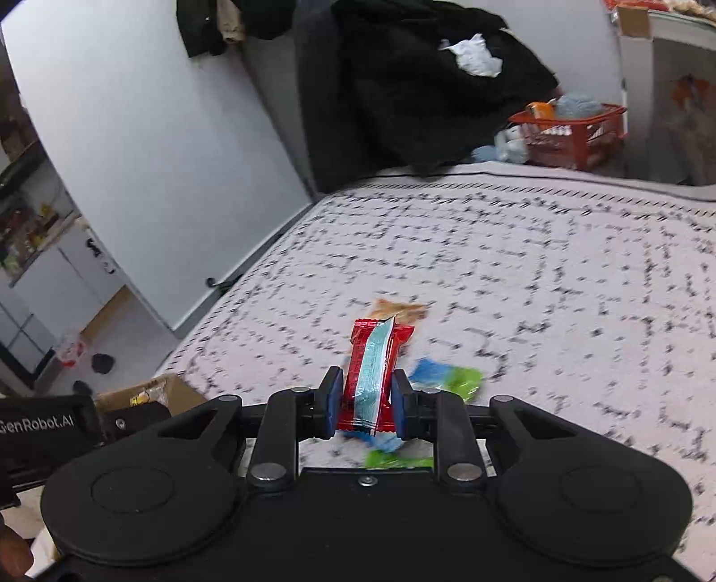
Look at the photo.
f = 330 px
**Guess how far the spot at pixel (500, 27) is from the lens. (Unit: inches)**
About 19.0 in.

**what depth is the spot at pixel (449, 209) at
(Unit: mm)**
About 405 mm.

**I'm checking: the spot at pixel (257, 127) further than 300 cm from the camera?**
No.

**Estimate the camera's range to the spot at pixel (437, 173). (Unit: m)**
About 0.475 m.

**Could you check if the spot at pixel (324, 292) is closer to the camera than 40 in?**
Yes.

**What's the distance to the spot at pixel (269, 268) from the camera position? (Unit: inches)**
About 18.8 in.

